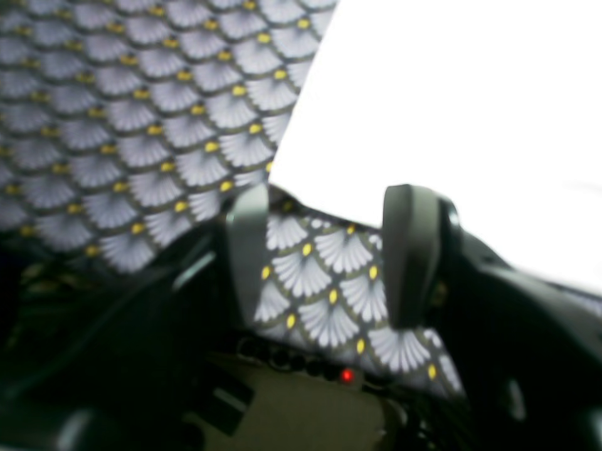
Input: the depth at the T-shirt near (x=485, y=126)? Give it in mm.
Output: about 192 mm
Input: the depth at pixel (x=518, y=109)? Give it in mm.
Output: about 192 mm
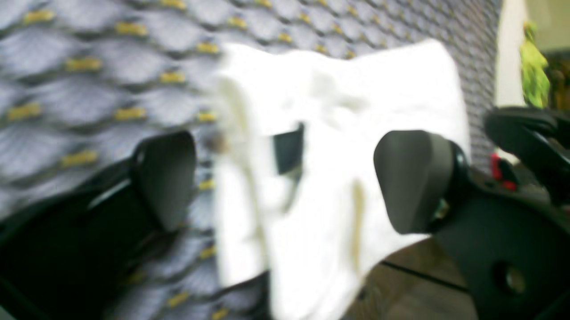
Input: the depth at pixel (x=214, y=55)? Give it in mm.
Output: about 145 mm
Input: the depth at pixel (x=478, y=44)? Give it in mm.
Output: about 454 mm
